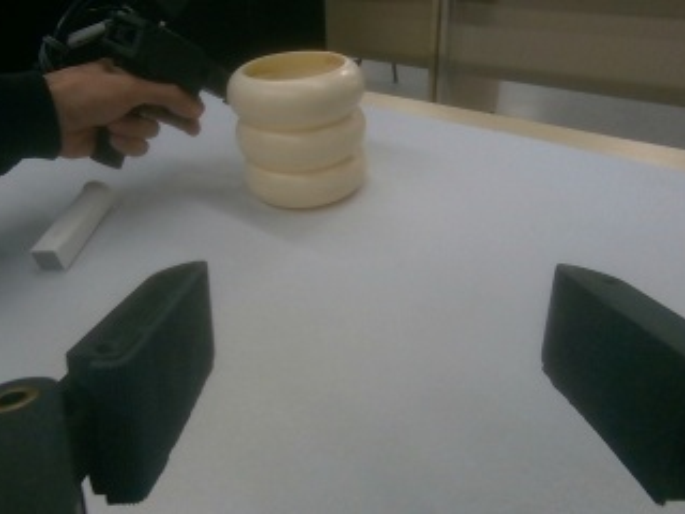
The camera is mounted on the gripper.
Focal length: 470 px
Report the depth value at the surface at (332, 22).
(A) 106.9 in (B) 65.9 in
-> B
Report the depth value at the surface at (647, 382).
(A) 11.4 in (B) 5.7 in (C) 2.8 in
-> C
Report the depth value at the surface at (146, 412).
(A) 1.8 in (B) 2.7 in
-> B
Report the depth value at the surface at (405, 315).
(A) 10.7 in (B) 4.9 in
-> A
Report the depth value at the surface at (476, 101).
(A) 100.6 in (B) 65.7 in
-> B
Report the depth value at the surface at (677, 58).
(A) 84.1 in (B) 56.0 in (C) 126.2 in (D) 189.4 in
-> B
